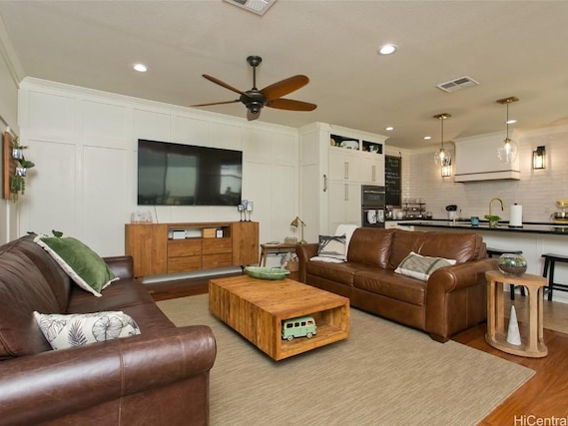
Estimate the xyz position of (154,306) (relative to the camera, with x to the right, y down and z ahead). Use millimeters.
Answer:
(-934, 674, 2202)

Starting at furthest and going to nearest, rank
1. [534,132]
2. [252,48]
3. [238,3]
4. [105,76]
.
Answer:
1. [534,132]
2. [105,76]
3. [252,48]
4. [238,3]

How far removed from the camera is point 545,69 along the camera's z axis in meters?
3.42

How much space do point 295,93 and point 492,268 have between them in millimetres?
3007

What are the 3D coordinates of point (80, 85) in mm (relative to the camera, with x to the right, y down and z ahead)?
(-2560, -1604, 3828)

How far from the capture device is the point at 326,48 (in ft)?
9.75

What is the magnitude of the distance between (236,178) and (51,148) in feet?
8.28

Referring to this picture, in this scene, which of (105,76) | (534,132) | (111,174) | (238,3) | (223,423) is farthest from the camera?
(534,132)

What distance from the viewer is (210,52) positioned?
3.02m

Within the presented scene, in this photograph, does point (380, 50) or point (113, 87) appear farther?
point (113, 87)

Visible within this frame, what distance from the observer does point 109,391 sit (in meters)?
1.04

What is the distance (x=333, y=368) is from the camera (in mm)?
2189

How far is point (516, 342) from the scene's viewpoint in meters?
2.54

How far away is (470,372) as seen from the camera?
7.10 ft

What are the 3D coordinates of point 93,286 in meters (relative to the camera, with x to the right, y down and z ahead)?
(-1.53, 0.59, 2.45)

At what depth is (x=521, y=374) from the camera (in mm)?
2142

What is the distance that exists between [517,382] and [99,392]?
242 centimetres

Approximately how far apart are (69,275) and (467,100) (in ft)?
16.8

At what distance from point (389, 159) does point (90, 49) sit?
21.6 ft

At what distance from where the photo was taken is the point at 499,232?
421cm

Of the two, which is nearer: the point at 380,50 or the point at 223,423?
the point at 223,423

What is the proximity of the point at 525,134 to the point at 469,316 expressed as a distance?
17.0 ft

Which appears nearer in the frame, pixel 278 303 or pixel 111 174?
pixel 278 303
